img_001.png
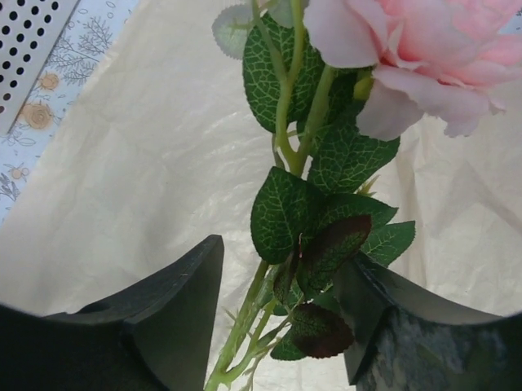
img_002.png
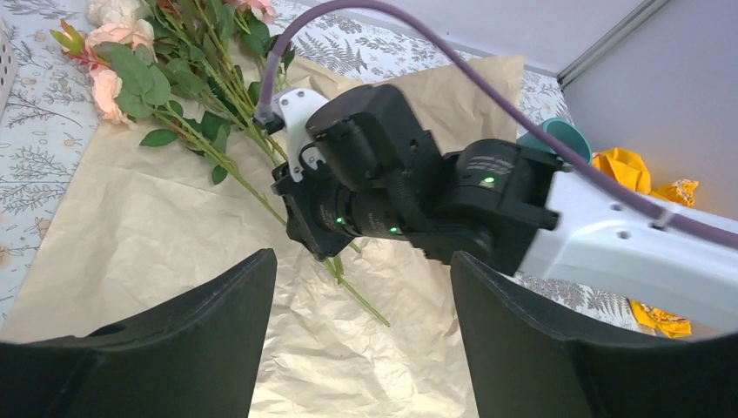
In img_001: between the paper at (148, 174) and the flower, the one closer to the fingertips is the paper.
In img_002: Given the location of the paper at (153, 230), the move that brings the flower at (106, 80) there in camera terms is 4.4 cm right, 15.9 cm down and 1.0 cm forward.
